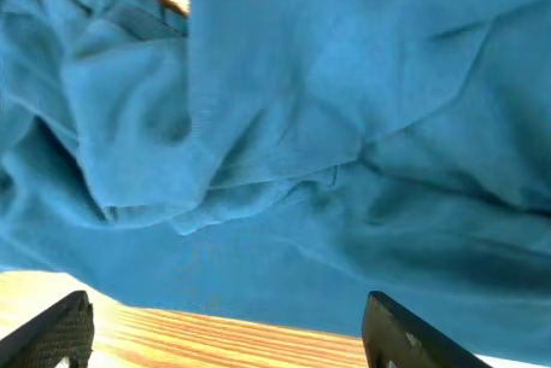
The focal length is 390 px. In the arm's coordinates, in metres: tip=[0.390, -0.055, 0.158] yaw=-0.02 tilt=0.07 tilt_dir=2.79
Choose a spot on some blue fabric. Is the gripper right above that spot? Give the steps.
Blue fabric: pixel (291, 158)
Where the gripper would land: (245, 143)
Error right in the image ≈ 0.025 m
Error up in the image ≈ -0.011 m
Image right, in the arm's axes = (cos(yaw), sin(yaw)) = (cos(-0.02), sin(-0.02)) = (1.000, -0.020)
Image up, in the arm's axes = (-sin(yaw), cos(yaw)) = (0.020, 1.000)
Move = error right × image right + error up × image up = 0.025 × (1.000, -0.020) + (-0.011) × (0.020, 1.000) = (0.025, -0.011) m
New position = tip + move = (0.390, -0.055) + (0.025, -0.011) = (0.415, -0.066) m
Distance to move = √(0.025² + (-0.011)²) = 0.027 m
Lined up (within 0.02 m)? 0.027 ≥ 0.02, so no
